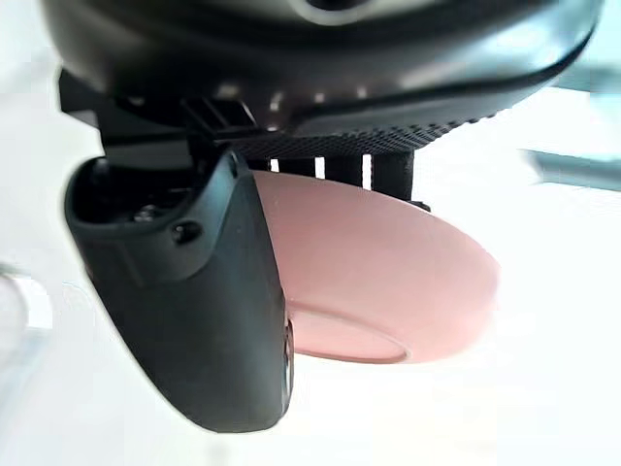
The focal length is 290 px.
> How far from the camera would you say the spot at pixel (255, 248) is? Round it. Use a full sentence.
Looking through the camera, the spot at pixel (255, 248) is about 6cm away.
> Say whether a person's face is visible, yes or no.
No
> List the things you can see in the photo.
A black robot gripper and a smooth pink dish are in view against a bright, blurry background.
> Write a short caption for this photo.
Robot gripper holding a pink dish
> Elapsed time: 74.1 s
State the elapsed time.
74.1 s
